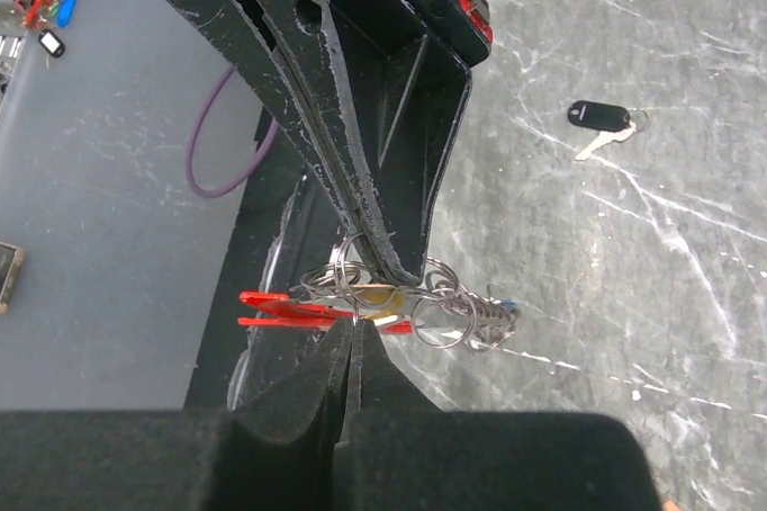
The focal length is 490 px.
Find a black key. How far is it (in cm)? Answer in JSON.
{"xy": [601, 117], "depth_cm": 40.7}
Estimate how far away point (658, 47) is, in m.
0.405
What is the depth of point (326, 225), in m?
0.458
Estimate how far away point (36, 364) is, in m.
0.525
